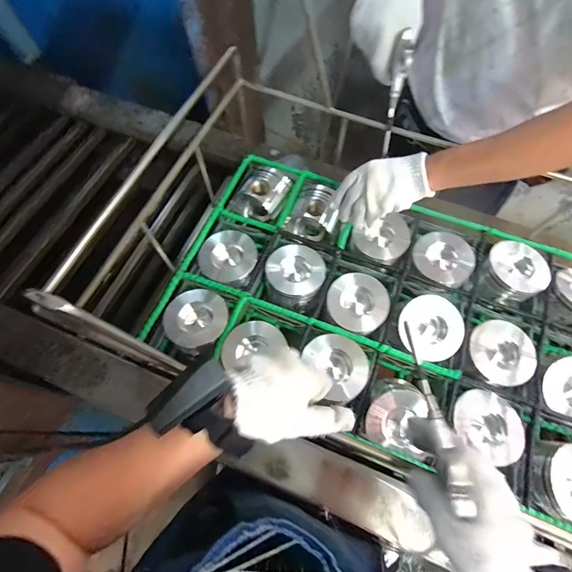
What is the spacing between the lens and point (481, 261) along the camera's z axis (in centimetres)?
64.2

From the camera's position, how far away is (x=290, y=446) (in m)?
0.553

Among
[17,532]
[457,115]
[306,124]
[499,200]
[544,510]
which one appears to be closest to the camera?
[17,532]

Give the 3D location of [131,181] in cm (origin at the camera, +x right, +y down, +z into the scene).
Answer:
(-19.9, -13.5, 43.8)

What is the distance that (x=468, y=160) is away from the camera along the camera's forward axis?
0.480 meters

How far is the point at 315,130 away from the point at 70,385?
1140mm

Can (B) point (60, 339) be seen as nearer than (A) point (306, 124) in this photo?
Yes

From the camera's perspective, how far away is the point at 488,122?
22.84 inches

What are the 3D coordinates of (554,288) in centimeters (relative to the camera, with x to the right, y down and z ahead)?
(50.5, 0.5, 60.8)

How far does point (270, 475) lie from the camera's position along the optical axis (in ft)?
1.729

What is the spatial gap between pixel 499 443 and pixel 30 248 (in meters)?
1.159

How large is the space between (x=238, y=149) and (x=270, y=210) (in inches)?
10.38

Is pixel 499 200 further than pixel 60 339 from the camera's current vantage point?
Yes

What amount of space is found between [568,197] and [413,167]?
981mm

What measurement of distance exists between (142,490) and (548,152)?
594 millimetres

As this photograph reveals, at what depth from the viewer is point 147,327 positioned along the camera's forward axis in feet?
1.933

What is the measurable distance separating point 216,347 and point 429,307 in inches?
14.84

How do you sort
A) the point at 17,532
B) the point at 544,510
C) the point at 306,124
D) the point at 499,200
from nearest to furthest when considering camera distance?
the point at 17,532
the point at 544,510
the point at 499,200
the point at 306,124

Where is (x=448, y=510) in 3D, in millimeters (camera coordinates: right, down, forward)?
(142, 195, 285)

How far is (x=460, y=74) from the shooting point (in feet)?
1.852

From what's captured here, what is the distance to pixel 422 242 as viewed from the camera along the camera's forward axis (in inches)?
25.22

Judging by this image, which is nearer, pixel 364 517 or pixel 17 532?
pixel 17 532

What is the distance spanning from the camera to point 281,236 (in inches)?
27.79
